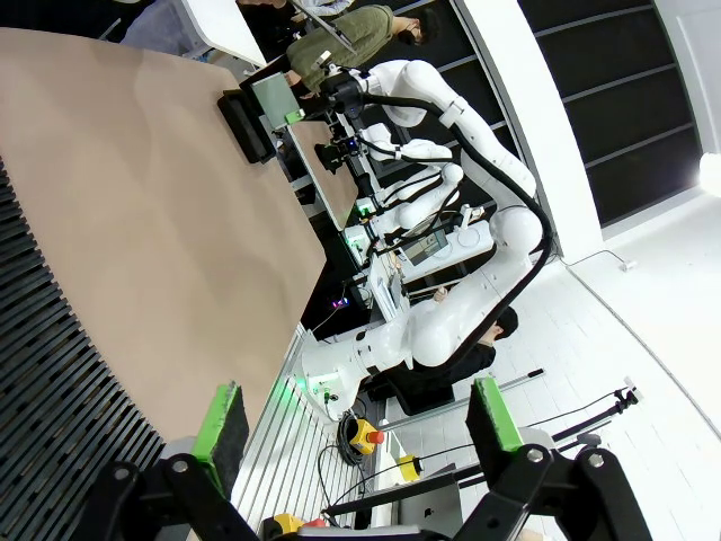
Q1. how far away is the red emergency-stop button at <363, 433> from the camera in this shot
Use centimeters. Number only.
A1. 110

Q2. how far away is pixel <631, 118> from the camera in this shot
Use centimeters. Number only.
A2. 431

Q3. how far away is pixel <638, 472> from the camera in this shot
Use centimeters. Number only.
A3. 200

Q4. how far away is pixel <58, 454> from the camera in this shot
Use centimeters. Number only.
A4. 21

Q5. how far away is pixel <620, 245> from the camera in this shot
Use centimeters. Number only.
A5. 453

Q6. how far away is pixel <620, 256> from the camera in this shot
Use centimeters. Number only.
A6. 430

